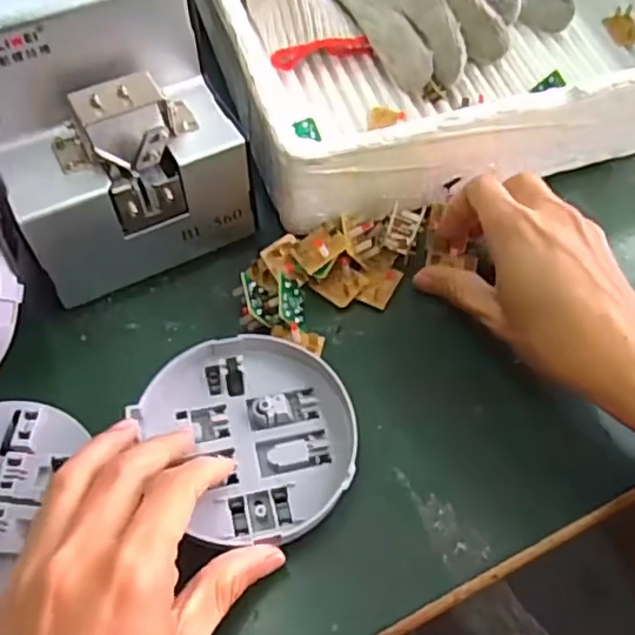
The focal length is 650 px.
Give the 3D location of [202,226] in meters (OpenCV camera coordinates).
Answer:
(-0.066, -0.053, 0.377)

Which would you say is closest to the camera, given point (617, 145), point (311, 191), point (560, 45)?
point (311, 191)

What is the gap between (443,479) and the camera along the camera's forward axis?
318 mm

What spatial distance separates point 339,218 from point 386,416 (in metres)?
0.123

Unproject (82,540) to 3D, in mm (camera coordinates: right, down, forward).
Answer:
(-83, 78, 230)

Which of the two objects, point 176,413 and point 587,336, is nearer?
point 587,336

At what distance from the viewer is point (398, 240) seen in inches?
15.13

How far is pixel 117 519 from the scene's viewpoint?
9.48 inches

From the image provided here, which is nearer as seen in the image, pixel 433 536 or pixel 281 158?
pixel 433 536

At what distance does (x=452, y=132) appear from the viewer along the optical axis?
13.99 inches

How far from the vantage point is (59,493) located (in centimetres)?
25.0

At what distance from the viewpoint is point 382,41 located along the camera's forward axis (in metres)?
0.446

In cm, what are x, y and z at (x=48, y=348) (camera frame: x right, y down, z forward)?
(-15.3, 1.8, 37.3)

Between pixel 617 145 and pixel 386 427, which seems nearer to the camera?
pixel 386 427

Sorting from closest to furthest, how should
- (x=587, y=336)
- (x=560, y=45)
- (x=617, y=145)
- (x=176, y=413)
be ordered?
(x=587, y=336) → (x=176, y=413) → (x=617, y=145) → (x=560, y=45)

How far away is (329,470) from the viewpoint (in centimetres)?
31.2

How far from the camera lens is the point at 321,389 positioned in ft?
1.096

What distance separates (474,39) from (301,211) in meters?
0.171

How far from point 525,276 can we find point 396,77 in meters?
0.204

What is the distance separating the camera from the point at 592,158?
428 millimetres

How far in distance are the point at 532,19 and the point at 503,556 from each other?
38.1 cm

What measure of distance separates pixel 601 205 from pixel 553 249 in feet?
0.508

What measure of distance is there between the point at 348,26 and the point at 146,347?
0.260 metres
